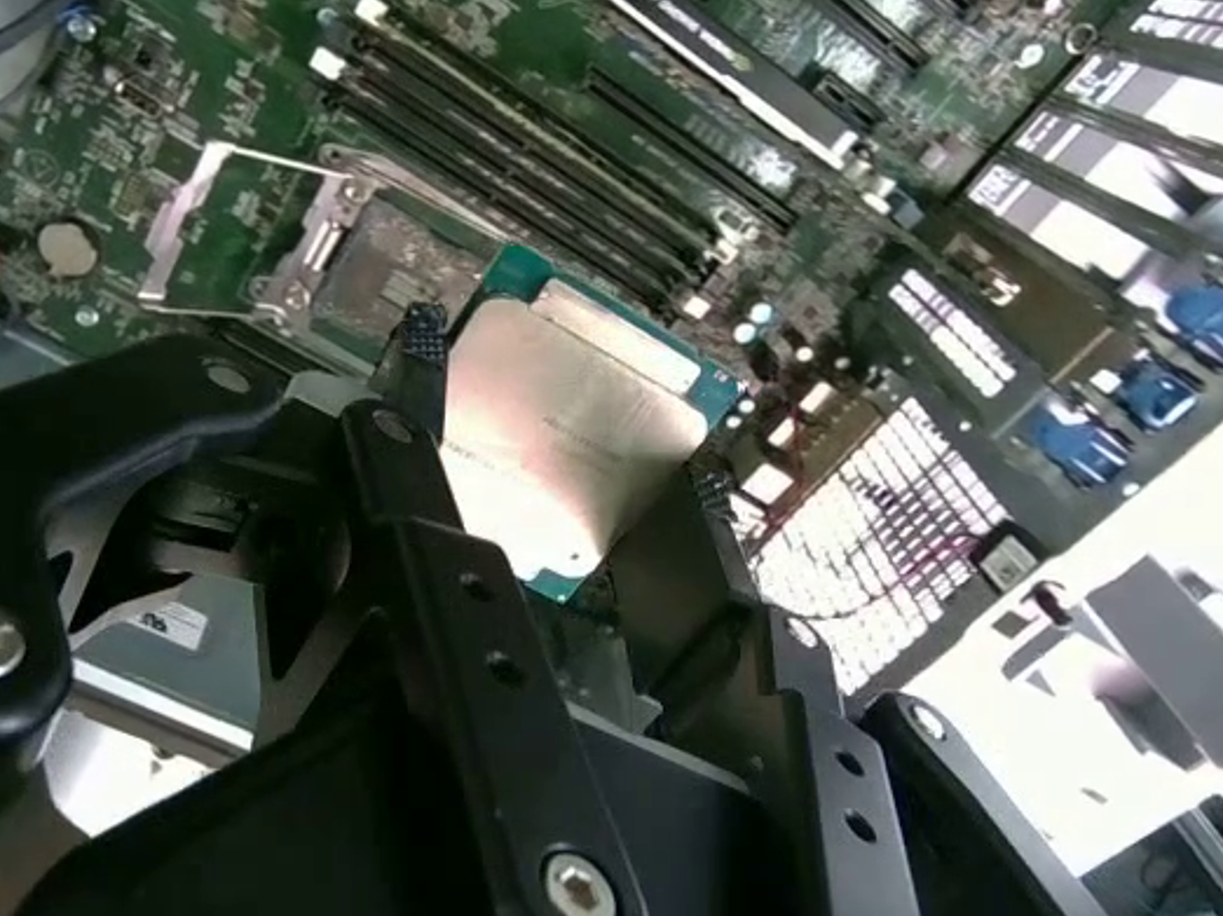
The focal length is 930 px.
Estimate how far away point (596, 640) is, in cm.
39.1
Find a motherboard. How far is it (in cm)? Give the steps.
Position in the image: (291, 144)
Opposite edges: (8, 161), (980, 161)
Span in pixels = 980 - 8 = 972 px
Real span ≈ 33.6 cm
Depth = focal length · real span / span in pixels = 930 · 33.6 / 972 = 32.1 cm
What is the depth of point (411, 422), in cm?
11.5
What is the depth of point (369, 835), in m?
0.067
